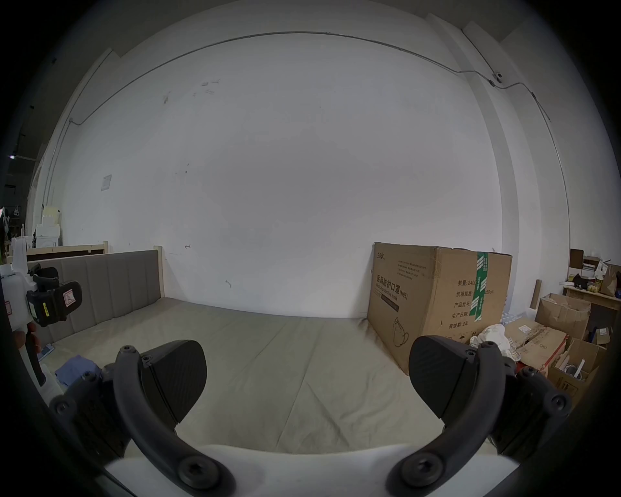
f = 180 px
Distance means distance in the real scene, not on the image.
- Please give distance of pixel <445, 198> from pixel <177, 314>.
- 198.1 centimeters
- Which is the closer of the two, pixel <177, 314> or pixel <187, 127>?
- Pixel <177, 314>
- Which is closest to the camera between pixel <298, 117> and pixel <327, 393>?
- Pixel <327, 393>
